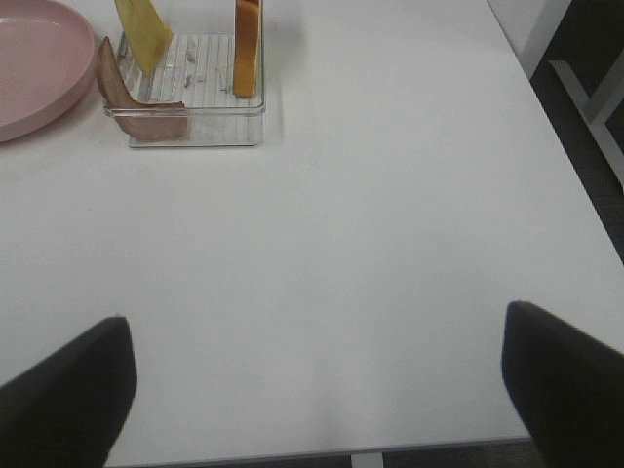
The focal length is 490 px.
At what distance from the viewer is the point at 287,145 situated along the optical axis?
0.453m

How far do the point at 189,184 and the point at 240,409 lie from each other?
193 millimetres

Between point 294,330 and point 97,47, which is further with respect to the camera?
point 97,47

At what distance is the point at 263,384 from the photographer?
326 millimetres

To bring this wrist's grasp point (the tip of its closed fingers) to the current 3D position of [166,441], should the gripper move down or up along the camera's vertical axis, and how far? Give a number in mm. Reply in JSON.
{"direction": "down", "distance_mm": 108}

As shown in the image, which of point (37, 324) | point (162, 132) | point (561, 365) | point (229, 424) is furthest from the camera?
point (162, 132)

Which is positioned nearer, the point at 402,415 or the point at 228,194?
the point at 402,415

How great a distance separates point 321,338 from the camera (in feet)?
1.137

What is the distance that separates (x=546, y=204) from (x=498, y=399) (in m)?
0.183

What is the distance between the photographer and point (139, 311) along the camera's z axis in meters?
0.352

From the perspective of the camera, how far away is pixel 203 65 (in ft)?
1.680

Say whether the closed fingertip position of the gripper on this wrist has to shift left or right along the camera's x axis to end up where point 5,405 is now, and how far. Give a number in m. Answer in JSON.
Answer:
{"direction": "left", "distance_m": 0.050}

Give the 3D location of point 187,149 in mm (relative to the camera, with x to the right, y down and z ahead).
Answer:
(-113, -61, 444)

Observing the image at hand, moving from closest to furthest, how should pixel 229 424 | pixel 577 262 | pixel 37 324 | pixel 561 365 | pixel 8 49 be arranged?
pixel 561 365
pixel 229 424
pixel 37 324
pixel 577 262
pixel 8 49

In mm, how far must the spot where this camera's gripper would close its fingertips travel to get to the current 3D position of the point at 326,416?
220

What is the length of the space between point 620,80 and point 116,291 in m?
1.625

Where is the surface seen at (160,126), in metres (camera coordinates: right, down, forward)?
(-0.132, -0.079, 0.427)

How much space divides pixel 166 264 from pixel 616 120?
5.740 ft

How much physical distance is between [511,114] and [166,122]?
0.334 m

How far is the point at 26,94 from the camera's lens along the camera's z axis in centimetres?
46.5

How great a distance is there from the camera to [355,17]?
1.889ft

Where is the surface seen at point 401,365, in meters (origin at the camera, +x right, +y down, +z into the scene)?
(0.062, 0.103, 0.339)

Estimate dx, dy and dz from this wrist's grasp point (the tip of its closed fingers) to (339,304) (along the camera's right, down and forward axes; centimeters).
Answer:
(2.1, 3.4, 24.2)

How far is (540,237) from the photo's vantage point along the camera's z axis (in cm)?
40.7

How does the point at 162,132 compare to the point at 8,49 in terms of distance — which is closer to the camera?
the point at 162,132

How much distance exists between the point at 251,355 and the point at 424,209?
19.0 centimetres

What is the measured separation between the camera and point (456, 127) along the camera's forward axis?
0.478 metres
